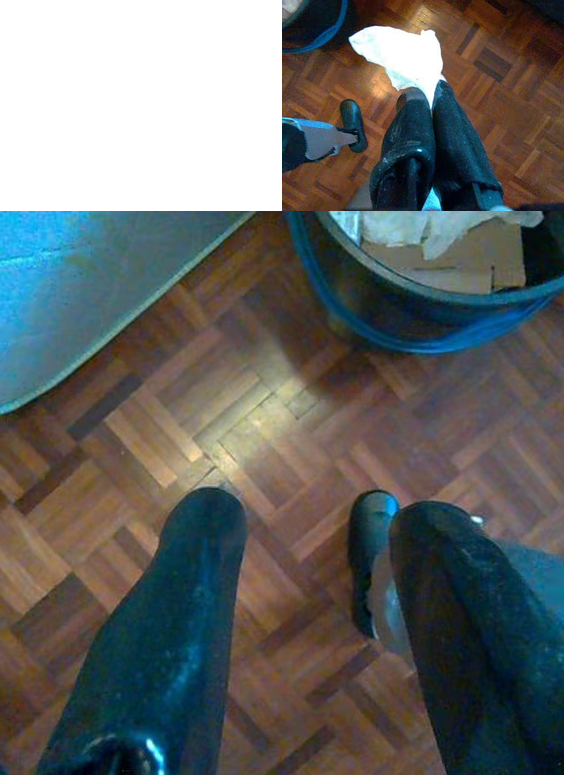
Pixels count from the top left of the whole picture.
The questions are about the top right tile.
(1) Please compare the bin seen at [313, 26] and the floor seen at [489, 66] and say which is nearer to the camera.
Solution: the bin
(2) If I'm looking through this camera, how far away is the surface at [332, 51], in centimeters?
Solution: 61.7 cm
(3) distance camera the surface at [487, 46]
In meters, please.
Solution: 0.616 m
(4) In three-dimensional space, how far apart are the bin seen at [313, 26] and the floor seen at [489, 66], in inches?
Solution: 21.0 in
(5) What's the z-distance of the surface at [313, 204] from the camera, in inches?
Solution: 27.3 in
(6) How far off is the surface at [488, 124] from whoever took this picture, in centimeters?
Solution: 65.5 cm
